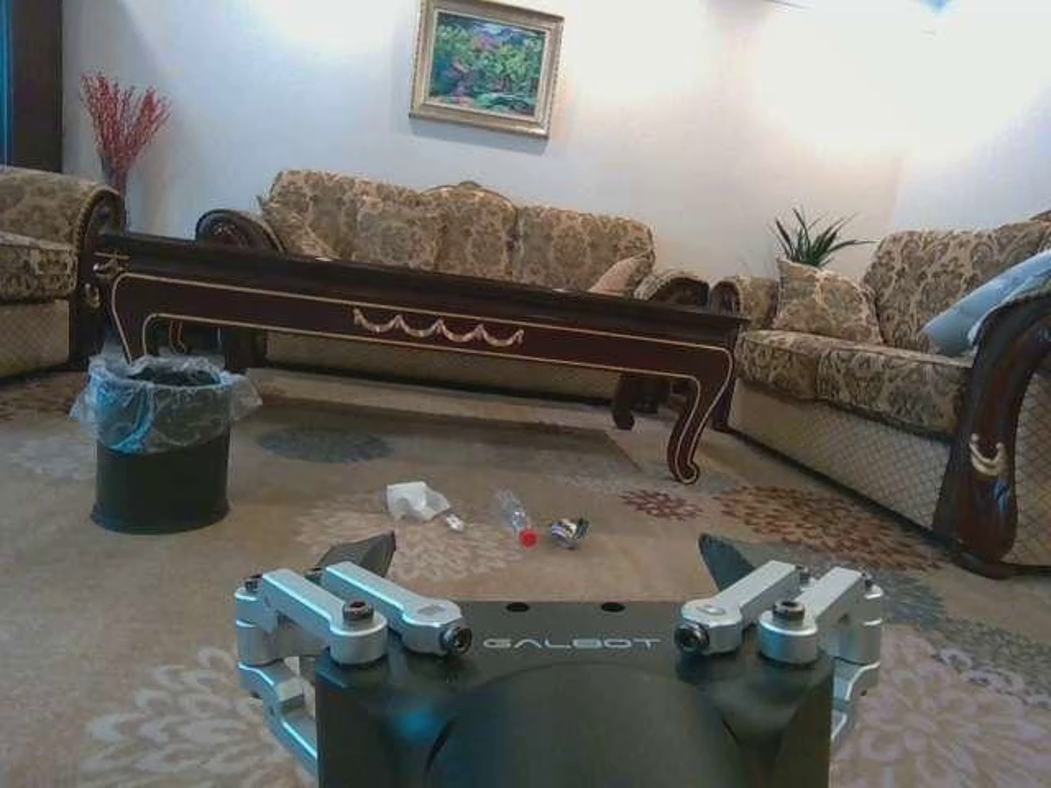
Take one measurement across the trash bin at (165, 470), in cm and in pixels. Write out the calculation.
Real span ≈ 31.4 cm
Edges: (165, 358), (165, 532)
Span in the image = 532 − 358 = 174 px
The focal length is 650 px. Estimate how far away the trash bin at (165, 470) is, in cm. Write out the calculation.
Depth = focal length × real span ÷ span in the image = 650 × 31.4 ÷ 174 = 117.3 cm
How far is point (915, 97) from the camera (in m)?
3.844
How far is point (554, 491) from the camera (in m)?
1.649
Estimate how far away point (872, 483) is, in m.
1.812
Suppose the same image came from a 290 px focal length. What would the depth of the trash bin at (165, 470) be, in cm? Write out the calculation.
Depth = focal length × real span ÷ span in the image = 290 × 31.4 ÷ 174 = 52.3 cm
